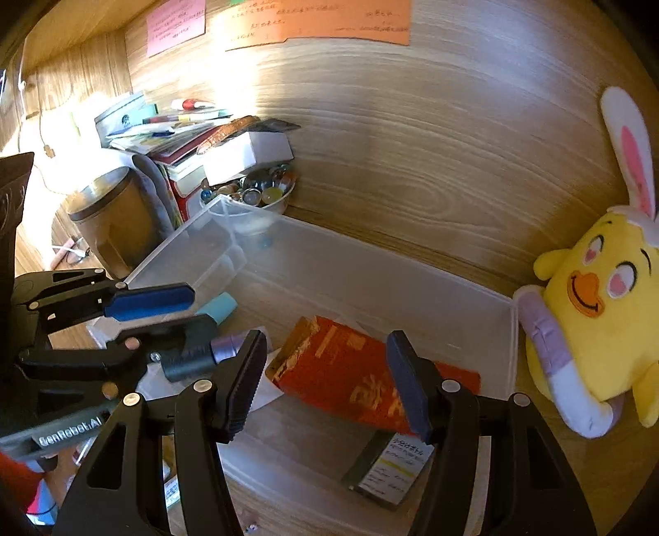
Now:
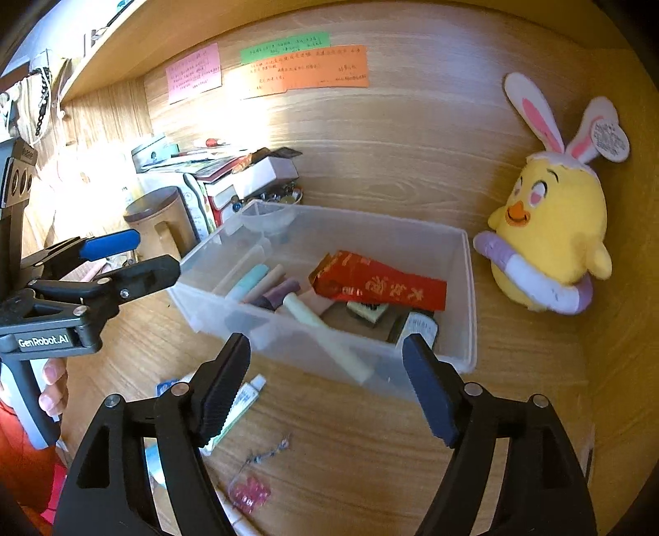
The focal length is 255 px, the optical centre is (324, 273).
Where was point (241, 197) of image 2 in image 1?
[212, 183]
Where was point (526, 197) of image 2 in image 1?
[605, 277]
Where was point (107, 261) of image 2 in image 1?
[75, 241]
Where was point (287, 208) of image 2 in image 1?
[261, 215]
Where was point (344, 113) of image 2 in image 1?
[366, 77]
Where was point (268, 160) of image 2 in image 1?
[248, 137]
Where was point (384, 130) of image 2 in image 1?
[423, 112]
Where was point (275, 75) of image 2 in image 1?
[273, 19]
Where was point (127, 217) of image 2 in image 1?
[70, 213]
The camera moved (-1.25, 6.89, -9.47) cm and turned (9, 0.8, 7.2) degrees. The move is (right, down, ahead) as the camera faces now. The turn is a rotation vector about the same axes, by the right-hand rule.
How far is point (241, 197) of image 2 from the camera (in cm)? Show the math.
Same point in image 1: (212, 183)
Lens distortion: too large to triangulate
Estimated depth: about 34.8 cm
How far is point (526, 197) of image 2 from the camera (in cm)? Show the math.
Same point in image 1: (605, 277)
Lens distortion: too large to triangulate
Estimated depth: about 18.9 cm
